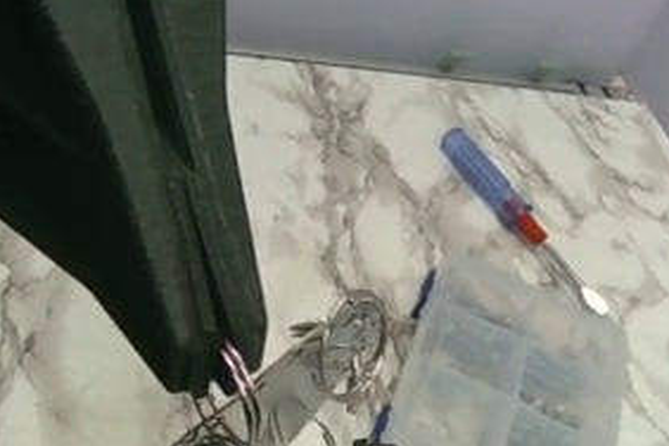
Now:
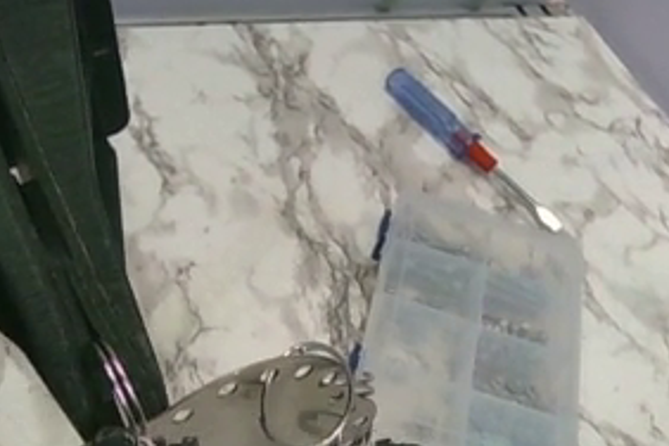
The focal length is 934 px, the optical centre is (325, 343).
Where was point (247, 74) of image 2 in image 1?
[303, 113]
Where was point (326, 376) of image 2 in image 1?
moved
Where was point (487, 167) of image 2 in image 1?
[536, 239]
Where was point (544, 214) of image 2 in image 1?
[589, 295]
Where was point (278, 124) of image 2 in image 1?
[328, 167]
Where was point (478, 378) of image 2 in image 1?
out of view
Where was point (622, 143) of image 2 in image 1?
out of view
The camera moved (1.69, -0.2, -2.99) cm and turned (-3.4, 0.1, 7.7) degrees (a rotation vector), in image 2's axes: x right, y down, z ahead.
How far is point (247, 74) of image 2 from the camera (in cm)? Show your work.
Same point in image 1: (303, 113)
Lens distortion: small
Corrected for the turn = (303, 113) rotated by (3.4, -0.1, -7.7) degrees = (266, 59)
Parallax in x = 266 - 247 = 19 px
Pixels from centre = 266 - 325 = -59 px
Depth = (focal length * move right - pixels from centre * move ahead) / parallax = (934 * 1.69 - (-59) * (-2.99)) / 19 = (1578.46 - 176.41) / 19 = 1402.05 / 19 = 73.8 cm
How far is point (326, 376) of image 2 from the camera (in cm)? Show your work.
Same point in image 1: it moved, so can't triangulate
Estimated depth: about 18.4 cm
